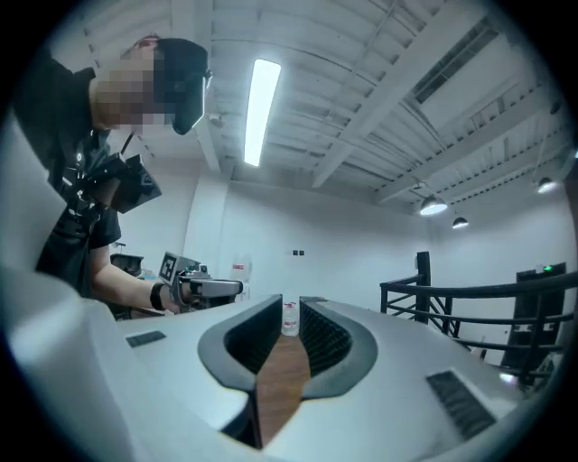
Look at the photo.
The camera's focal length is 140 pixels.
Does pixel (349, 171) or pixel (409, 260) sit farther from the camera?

pixel (409, 260)

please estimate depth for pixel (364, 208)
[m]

2.98 m

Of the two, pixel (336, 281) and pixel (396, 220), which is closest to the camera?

pixel (336, 281)

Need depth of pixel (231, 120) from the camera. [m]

1.48 m

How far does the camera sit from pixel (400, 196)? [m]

3.22 m

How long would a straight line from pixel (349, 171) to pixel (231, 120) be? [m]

2.27 m

